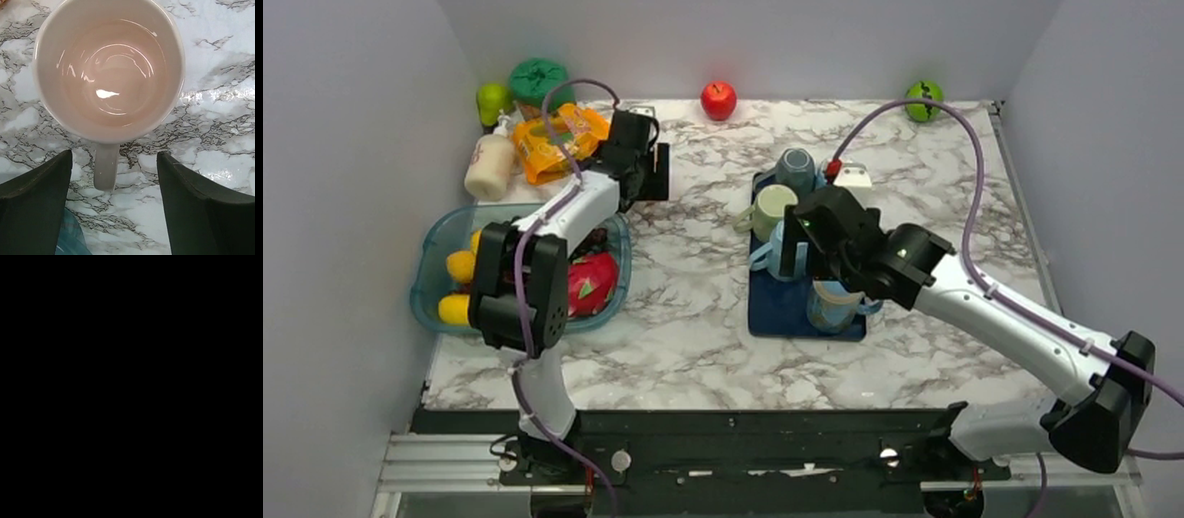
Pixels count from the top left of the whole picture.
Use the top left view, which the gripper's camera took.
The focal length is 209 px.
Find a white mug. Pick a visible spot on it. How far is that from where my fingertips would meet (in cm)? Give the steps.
Where the fingertips would meet: at (114, 156), depth ~ 14.9 cm
White mug: at (108, 69), depth ~ 19.8 cm
Ahead = object depth - fingertip depth = 19.8 - 14.9 = 4.9 cm
Right of the fingertips ~ -0.7 cm
Down from the fingertips ~ -7.6 cm
Distance = sqrt(ahead**2 + right**2 + down**2) = sqrt(4.9**2 + (-0.7)**2 + (-7.6)**2) = 9.1 cm
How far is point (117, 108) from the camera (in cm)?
20.1
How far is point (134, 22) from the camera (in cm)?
13.9
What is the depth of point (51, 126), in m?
0.214
